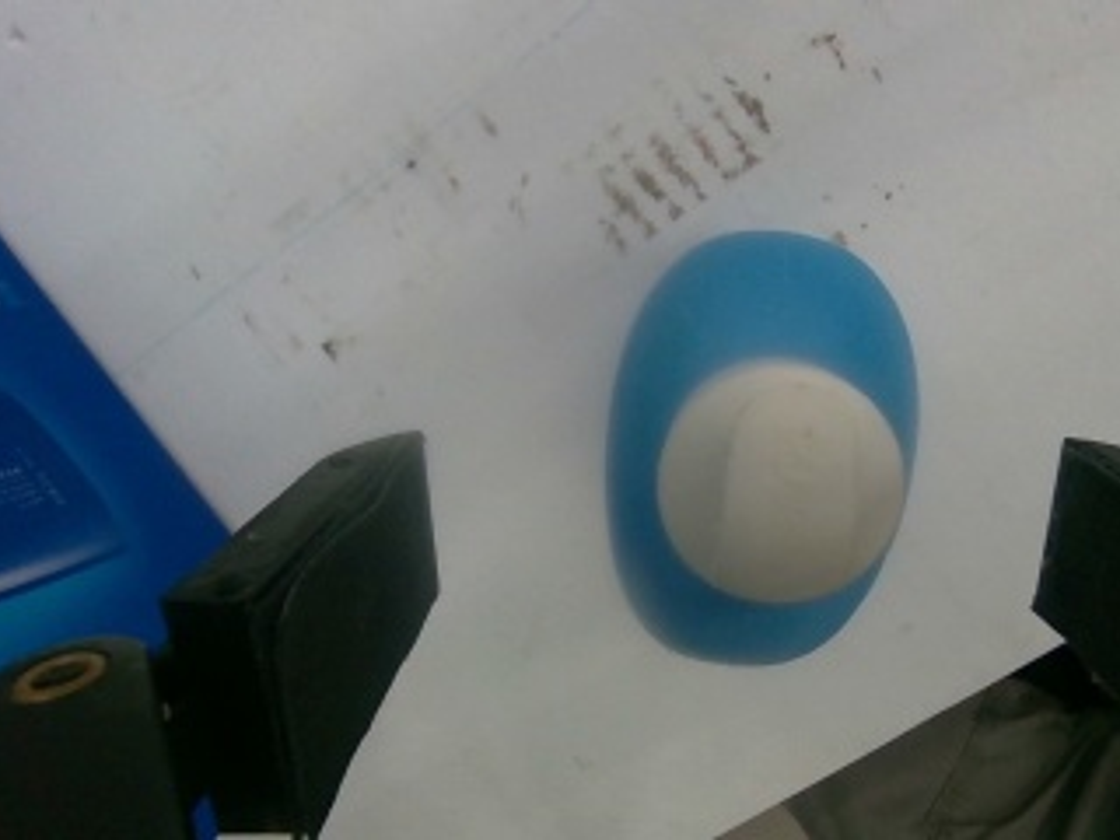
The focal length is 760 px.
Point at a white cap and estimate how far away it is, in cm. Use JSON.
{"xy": [782, 477], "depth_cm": 9.1}
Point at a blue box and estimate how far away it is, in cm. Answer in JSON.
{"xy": [26, 474], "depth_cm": 23.9}
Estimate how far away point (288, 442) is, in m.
0.299
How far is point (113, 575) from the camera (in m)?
0.247
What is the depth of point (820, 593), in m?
0.101
